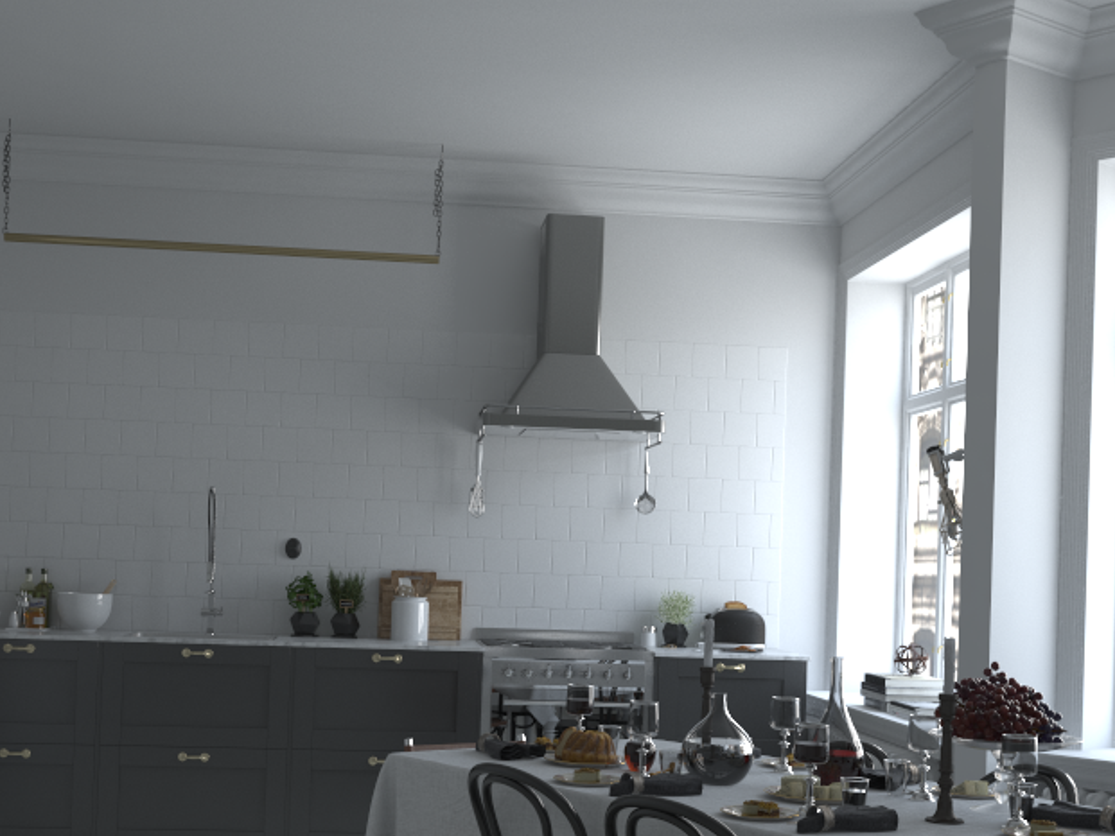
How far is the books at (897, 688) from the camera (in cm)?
691.8
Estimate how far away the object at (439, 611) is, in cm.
772.0
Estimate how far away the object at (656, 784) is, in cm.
400.6
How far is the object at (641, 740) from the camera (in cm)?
424.4
